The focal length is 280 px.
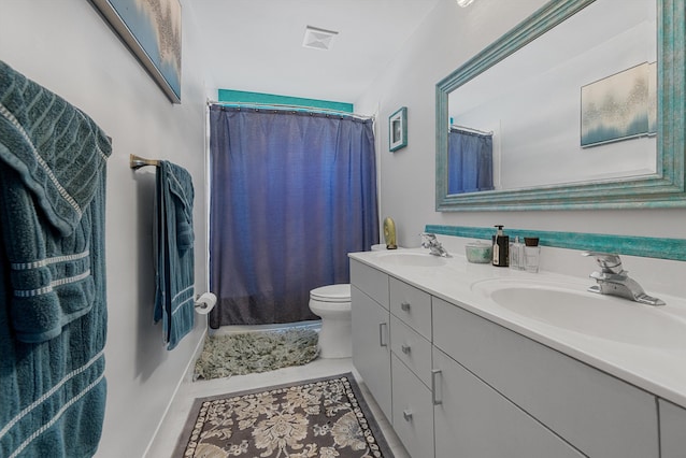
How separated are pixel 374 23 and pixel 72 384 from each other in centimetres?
231

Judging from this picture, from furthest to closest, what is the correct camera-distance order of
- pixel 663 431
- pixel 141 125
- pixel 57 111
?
pixel 141 125, pixel 57 111, pixel 663 431

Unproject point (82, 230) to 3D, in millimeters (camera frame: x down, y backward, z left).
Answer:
(3, -568, 526)

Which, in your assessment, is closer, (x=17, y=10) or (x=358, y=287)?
(x=17, y=10)

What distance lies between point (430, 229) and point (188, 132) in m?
1.66

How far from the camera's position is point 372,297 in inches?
54.2

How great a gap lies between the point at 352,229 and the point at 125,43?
1.95 metres

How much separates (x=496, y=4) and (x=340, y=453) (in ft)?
6.88

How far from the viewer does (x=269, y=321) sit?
96.1 inches

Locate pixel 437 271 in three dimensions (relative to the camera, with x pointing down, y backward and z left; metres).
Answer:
(0.18, -1.17, -0.39)

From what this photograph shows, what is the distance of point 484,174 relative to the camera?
55.3 inches

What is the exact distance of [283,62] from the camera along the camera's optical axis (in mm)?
2343

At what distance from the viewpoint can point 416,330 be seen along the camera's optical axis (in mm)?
1004

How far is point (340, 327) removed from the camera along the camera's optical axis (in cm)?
198

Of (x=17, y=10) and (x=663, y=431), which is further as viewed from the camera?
(x=17, y=10)

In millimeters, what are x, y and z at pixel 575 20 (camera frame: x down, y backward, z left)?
(-723, -977, -809)

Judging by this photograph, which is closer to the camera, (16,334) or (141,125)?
(16,334)

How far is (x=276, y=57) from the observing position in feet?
7.45

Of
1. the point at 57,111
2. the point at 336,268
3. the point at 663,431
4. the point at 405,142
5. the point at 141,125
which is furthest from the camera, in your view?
the point at 336,268

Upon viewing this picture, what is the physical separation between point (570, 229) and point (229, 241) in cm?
223

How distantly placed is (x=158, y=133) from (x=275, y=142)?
1274mm

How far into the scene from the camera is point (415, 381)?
3.33ft

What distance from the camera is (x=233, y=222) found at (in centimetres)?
238
